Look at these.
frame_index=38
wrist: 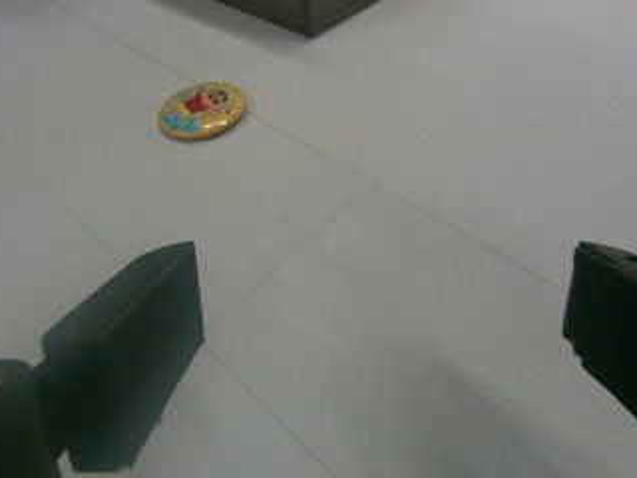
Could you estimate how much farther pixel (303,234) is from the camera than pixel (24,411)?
roughly 4.6 inches
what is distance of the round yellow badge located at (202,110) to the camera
roughly 8.4 inches
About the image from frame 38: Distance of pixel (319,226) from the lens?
roughly 6.7 inches
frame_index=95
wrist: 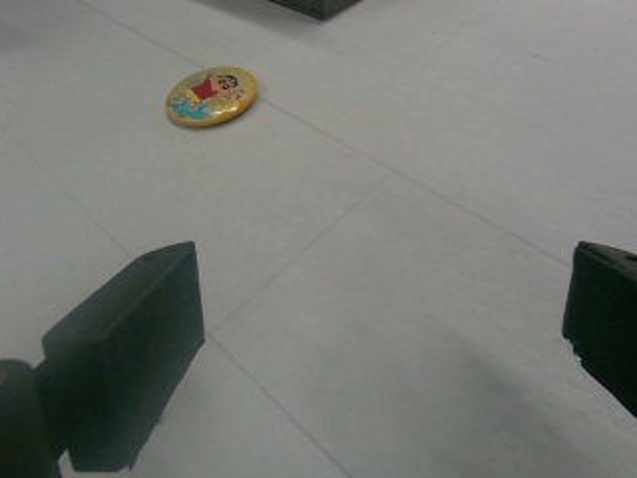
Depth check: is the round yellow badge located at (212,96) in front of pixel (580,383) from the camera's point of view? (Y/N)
N
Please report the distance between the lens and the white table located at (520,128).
roughly 7.1 inches
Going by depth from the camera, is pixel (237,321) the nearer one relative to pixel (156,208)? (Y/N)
Y
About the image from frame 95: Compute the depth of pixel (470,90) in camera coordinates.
roughly 7.8 inches
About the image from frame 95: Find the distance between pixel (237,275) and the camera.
roughly 5.9 inches
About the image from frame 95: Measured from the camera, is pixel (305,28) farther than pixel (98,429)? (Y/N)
Y
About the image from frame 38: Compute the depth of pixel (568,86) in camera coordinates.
roughly 8.4 inches
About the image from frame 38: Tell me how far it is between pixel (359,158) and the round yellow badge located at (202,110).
roughly 3.2 inches
